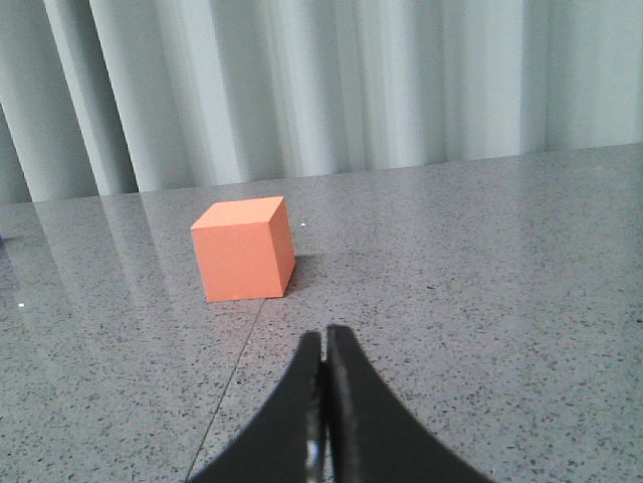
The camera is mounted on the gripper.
Looking through the camera, the spot at (501, 449) is about 22 centimeters away.
distance from the spot at (559, 426) to the spot at (639, 370) is roughly 6 centimeters
Looking through the camera, the spot at (53, 217) is about 68 centimeters away.
Along the camera's viewing axis, the spot at (449, 125) is 69 centimeters out.
The range from the camera to the spot at (559, 426) is 23 centimeters.
The camera sees the spot at (78, 372) at a depth of 31 centimeters.
The distance of the spot at (158, 106) from the spot at (78, 372) is about 49 centimeters.
